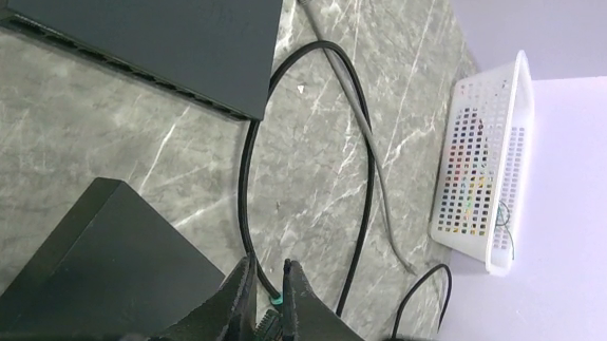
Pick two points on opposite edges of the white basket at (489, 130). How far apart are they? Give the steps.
Actual size ≈ 29.5 cm
Edges: (471, 255), (496, 69)
Size in pixels = √((496 - 471)² + (255 - 69)²) = 188 px
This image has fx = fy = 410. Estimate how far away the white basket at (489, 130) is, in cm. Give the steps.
Depth = focal length × actual size / size in pixels = 410 × 29.5 / 188 = 64.3 cm
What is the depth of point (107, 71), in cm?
21.8
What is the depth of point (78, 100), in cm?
20.8
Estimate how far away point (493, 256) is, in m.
0.81
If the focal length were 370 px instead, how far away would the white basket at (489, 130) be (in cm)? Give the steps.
Depth = focal length × actual size / size in pixels = 370 × 29.5 / 188 = 58.1 cm
